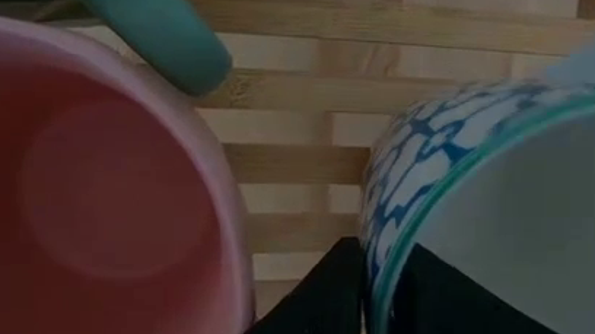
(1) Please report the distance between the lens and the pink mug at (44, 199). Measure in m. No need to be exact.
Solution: 0.17 meters
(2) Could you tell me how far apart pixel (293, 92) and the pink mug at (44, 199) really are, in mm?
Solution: 93 millimeters
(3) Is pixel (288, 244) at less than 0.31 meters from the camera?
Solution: Yes
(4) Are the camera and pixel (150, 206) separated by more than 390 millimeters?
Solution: No
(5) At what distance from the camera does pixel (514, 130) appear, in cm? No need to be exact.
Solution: 7 centimeters
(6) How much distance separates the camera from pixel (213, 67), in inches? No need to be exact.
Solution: 4 inches
